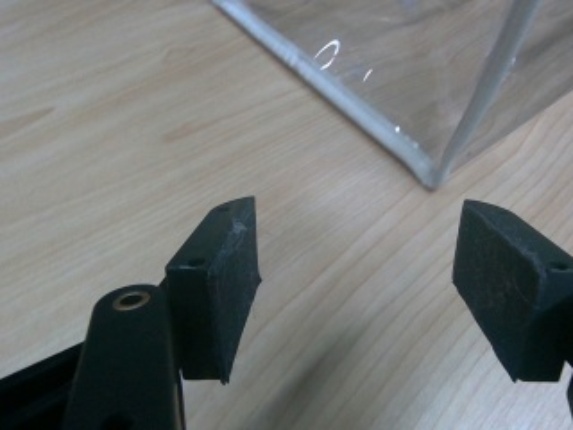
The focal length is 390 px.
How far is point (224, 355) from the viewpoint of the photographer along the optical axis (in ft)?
0.250

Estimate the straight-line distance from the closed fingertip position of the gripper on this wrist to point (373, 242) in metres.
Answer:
0.057

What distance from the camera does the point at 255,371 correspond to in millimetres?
139

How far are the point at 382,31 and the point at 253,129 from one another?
4.82 inches

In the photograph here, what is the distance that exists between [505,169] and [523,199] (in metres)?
0.019

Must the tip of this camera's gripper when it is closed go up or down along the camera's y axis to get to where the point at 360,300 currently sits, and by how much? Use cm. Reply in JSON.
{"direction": "down", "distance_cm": 2.6}

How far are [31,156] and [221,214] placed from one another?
14.8 cm

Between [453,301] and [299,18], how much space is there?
0.678 feet

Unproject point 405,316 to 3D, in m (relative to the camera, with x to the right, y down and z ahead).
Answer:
(0.047, 0.040, 0.148)

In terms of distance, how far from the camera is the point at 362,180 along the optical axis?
0.185m

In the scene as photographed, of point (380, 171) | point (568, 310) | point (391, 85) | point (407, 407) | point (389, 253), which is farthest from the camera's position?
point (391, 85)

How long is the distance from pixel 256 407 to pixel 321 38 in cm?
21.5

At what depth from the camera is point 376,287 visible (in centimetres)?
15.5

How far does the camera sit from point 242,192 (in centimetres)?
18.1

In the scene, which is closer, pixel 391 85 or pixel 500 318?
pixel 500 318

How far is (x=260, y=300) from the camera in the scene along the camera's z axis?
15.3cm

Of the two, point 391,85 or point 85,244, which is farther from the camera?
point 391,85

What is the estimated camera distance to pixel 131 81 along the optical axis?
22.4 cm

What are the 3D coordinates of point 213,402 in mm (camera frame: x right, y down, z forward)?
(-24, 64, 134)

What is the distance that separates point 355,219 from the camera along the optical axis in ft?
0.567

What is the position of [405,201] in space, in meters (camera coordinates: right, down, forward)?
(0.056, -0.006, 0.178)

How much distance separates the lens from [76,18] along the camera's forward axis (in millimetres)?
258

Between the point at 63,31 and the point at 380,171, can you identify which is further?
the point at 63,31

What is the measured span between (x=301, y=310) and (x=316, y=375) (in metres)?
0.024

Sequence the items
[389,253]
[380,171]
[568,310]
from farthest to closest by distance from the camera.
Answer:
[380,171] → [389,253] → [568,310]

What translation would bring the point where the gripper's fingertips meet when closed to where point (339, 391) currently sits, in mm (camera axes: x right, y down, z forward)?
(-2, 54, 22)

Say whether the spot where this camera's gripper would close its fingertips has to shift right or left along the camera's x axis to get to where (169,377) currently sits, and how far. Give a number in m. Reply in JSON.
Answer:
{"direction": "left", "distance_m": 0.036}
